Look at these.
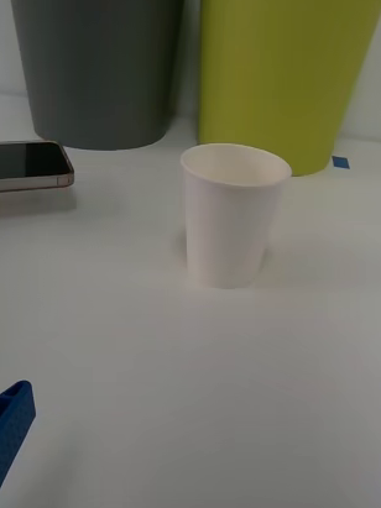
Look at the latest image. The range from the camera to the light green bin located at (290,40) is 17.1 in.
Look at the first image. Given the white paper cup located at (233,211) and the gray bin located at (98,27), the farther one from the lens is the gray bin.
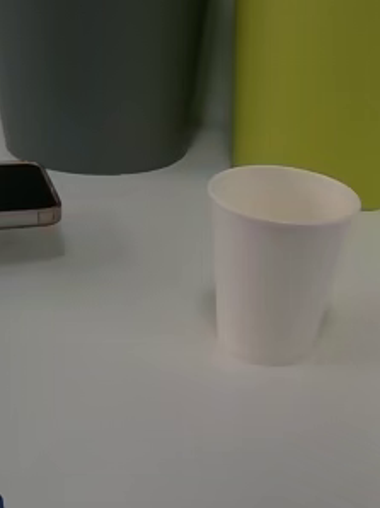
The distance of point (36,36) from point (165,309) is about 9.6 in.
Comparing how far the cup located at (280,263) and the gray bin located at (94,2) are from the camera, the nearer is the cup.
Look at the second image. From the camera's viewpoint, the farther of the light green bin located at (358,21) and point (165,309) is the light green bin located at (358,21).
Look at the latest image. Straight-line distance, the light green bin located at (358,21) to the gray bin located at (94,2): 7.1 in.
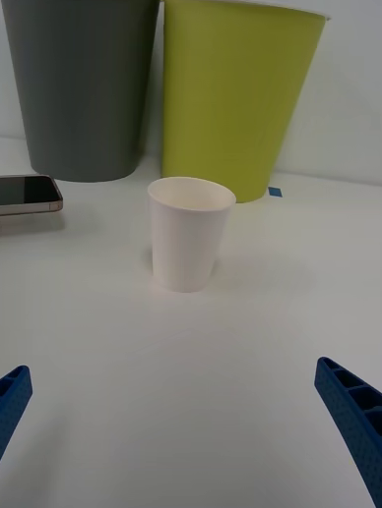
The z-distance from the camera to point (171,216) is 11.4 in.
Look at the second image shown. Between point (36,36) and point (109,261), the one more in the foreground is point (109,261).
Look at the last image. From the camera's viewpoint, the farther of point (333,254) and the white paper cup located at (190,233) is point (333,254).
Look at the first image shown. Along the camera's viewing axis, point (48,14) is 18.2 in out.
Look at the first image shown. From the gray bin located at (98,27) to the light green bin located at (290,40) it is 7.2 in.
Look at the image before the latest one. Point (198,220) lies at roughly 19.2 in from the camera.
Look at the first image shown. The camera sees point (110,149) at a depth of 21.4 in.
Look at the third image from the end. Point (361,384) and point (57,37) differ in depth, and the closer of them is point (361,384).
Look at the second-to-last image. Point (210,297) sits 15.4 in from the camera.
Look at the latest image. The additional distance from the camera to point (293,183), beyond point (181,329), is 13.4 in.
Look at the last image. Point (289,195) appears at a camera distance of 23.0 in.
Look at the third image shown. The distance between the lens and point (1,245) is 14.4 in.
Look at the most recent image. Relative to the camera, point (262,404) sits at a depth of 9.6 in.
